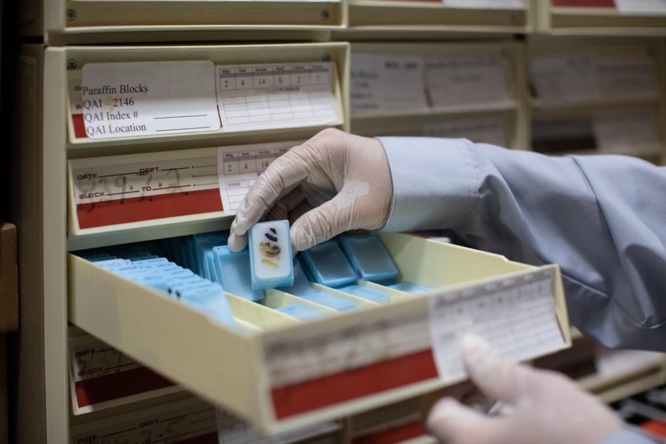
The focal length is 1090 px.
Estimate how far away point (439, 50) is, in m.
1.023
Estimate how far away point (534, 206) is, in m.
0.807
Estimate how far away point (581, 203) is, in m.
0.804
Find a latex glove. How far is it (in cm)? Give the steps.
Location: (320, 190)
Opposite edges: (231, 224), (388, 167)
Size in pixels = sqrt((388 - 231)^2 + (224 - 167)^2) = 167 px
Real size: about 12.0 cm
Depth = focal length * real size / size in pixels = 1090 * 12.0 / 167 = 78.3 cm
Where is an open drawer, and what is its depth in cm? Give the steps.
Location: (324, 345)
Opposite edges: (73, 321), (564, 317)
Size in pixels = sqrt((564 - 73)^2 + (321 - 317)^2) = 491 px
Real size: about 27.6 cm
Depth = focal length * real size / size in pixels = 1090 * 27.6 / 491 = 61.3 cm
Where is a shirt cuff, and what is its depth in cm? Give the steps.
Location: (430, 183)
Opposite edges: (426, 228), (433, 138)
Size in pixels = sqrt((433 - 426)^2 + (228 - 138)^2) = 90 px
Real size: about 6.5 cm
Depth = focal length * real size / size in pixels = 1090 * 6.5 / 90 = 78.7 cm
